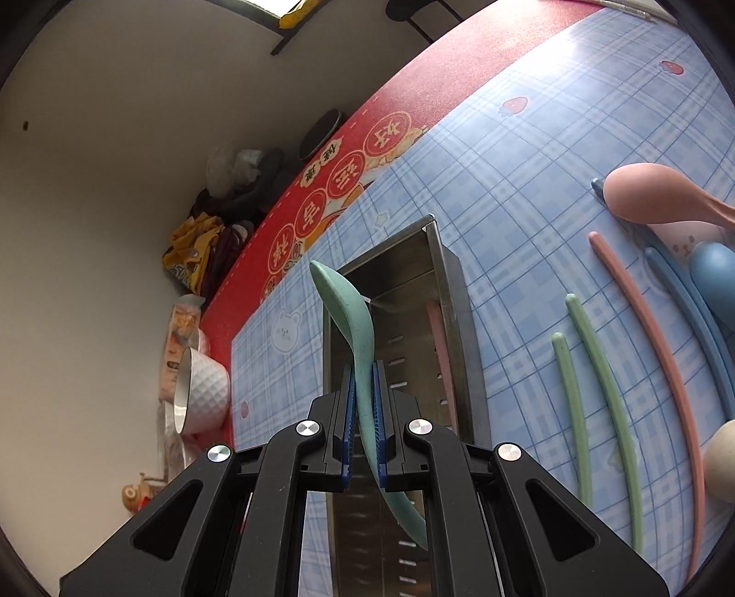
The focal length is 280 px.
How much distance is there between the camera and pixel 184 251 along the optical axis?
826 mm

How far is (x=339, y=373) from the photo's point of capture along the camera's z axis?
0.176m

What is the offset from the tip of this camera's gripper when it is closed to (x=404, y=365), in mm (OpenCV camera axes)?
(27, 3, 54)

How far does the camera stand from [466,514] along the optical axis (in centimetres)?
4.6

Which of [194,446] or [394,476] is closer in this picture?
[394,476]

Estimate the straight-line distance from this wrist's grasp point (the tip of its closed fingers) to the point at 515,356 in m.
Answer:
0.080

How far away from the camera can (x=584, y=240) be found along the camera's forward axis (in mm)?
116

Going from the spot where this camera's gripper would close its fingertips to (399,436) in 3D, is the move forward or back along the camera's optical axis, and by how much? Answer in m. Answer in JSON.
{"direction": "back", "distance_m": 0.051}

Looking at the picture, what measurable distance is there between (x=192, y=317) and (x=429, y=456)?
781mm

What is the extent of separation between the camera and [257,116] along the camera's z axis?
86.9cm

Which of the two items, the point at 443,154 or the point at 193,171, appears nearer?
the point at 443,154

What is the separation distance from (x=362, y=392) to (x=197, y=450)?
416mm

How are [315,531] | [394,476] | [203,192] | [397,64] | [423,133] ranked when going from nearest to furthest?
[394,476] → [315,531] → [423,133] → [397,64] → [203,192]

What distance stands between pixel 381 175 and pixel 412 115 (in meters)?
0.088

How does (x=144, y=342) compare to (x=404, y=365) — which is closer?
(x=404, y=365)

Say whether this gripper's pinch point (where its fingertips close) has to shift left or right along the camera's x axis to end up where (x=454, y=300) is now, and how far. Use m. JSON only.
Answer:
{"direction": "right", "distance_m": 0.043}

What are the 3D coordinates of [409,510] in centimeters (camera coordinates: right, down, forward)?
(2.0, 8.8, 9.7)

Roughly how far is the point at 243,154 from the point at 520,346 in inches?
39.21

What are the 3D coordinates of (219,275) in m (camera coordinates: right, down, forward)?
(-0.396, -0.084, 0.714)

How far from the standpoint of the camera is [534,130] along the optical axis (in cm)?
14.9

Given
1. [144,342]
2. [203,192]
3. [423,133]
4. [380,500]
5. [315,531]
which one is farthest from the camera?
[203,192]

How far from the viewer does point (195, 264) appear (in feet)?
2.435

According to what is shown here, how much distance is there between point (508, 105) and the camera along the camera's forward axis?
17.1 centimetres

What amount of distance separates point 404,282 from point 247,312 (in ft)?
1.021

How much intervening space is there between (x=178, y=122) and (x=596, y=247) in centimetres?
129.6

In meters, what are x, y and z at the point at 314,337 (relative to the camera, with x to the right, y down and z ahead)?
(-0.045, 0.031, 0.268)

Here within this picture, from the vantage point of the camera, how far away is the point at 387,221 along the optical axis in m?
0.240
